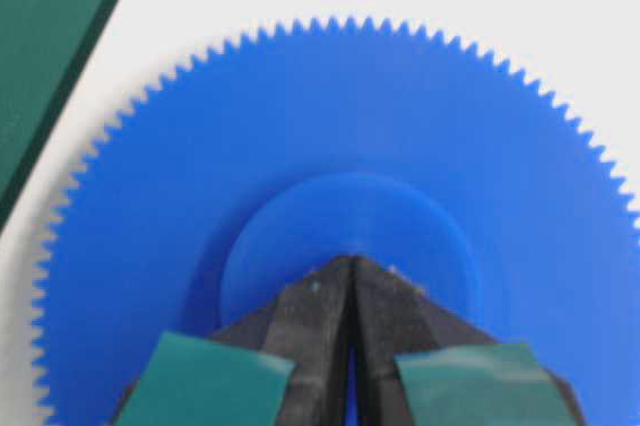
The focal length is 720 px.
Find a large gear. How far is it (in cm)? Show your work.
Location: (464, 181)
Endpoints: (57, 239), (639, 240)
Size in the image = sqrt((639 - 57)**2 + (240 - 239)**2) = 582 px
True size ~ 10.4 cm
Depth = focal length * true size / size in the image = 720 * 10.4 / 582 = 12.9 cm
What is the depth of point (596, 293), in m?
0.130
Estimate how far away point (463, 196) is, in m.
0.131
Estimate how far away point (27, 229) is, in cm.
13.8
